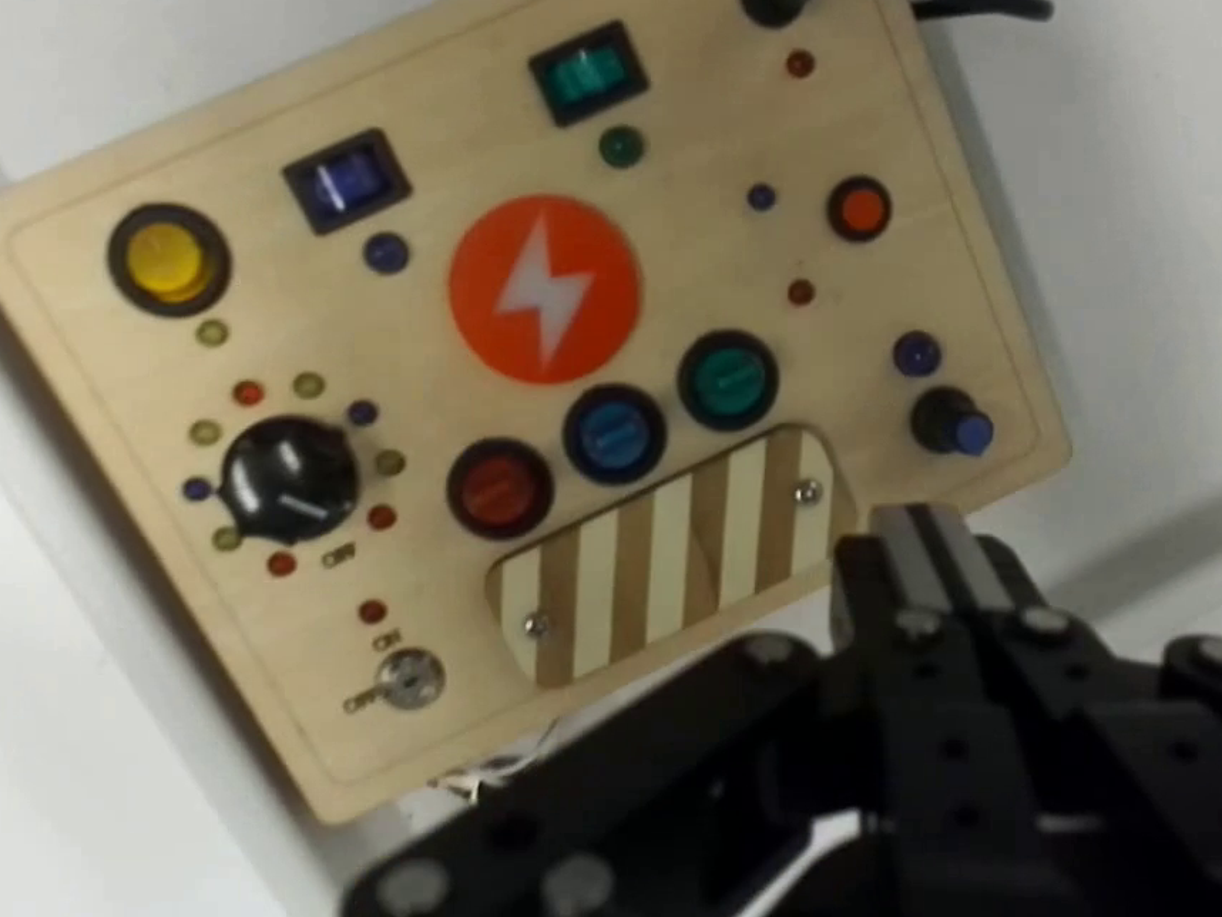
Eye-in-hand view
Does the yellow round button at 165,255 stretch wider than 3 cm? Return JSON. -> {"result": false}
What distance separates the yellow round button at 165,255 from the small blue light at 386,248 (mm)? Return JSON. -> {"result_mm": 42}
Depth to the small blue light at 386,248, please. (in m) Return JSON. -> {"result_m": 0.211}
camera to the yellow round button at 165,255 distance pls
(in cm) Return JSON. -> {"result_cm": 20.5}
